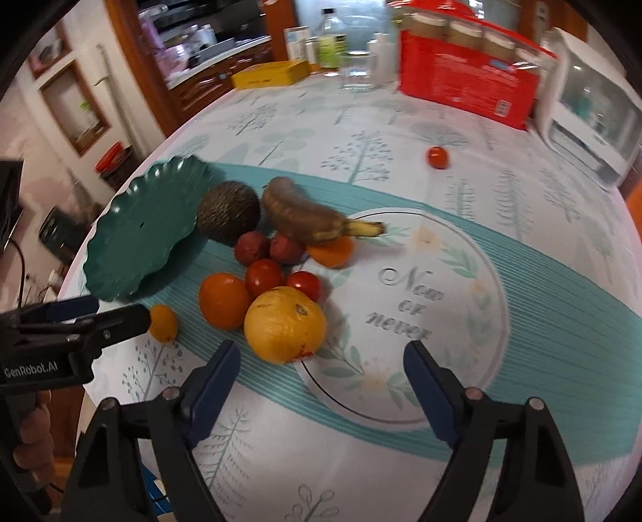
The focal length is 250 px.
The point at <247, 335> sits 155 millimeters from the camera.
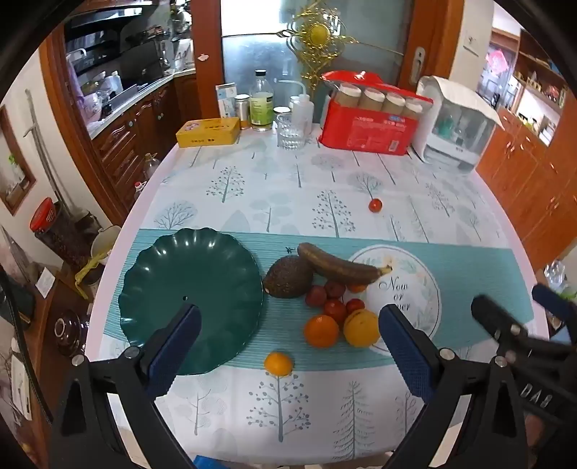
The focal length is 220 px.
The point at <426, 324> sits 304 millimeters from the camera.
